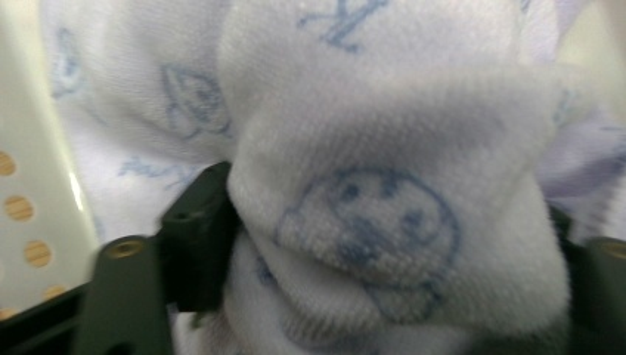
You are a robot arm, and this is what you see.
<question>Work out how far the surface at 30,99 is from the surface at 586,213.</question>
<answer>roughly 17.1 cm</answer>
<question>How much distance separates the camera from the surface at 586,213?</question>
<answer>roughly 8.6 cm</answer>
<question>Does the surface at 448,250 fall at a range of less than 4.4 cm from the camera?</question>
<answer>no</answer>
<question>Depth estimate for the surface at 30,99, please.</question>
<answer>roughly 10.4 cm</answer>
